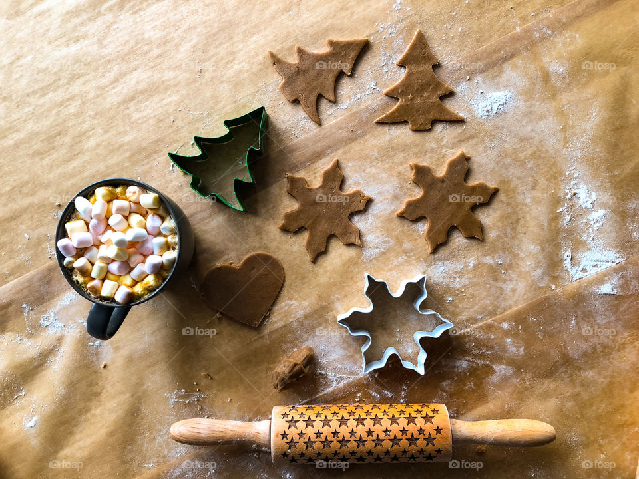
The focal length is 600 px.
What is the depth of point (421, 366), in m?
0.490
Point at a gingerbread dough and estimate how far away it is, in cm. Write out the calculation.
Position in the image: (446, 200)
Edge pixels: (430, 252), (464, 154)
Size in pixels = √((464 - 430)² + (252 - 154)²) = 104 px
Actual size ≈ 8.6 cm
Distance from the camera = focal length × actual size / size in pixels = 600 × 8.6 / 104 = 49.6 cm
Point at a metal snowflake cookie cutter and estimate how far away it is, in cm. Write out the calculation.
Position in the image: (416, 334)
Edge pixels: (351, 334), (438, 313)
Size in pixels = √((438 - 351)² + (334 - 313)²) = 89 px
Actual size ≈ 7.3 cm
Distance from the camera = focal length × actual size / size in pixels = 600 × 7.3 / 89 = 49.2 cm
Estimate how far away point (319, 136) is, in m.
0.510
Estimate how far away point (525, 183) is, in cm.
50.6
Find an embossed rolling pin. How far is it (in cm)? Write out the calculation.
Position in the image: (362, 433)
Edge pixels: (170, 433), (554, 433)
Size in pixels = 554 - 170 = 384 px
Actual size ≈ 29.3 cm
Distance from the camera = focal length × actual size / size in pixels = 600 × 29.3 / 384 = 45.8 cm
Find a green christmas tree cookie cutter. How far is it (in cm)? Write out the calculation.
Position in the image: (225, 158)
Edge pixels: (198, 193), (265, 110)
Size in pixels = √((265 - 198)² + (193 - 110)²) = 107 px
Actual size ≈ 9.0 cm
Distance from the camera = focal length × actual size / size in pixels = 600 × 9.0 / 107 = 50.5 cm
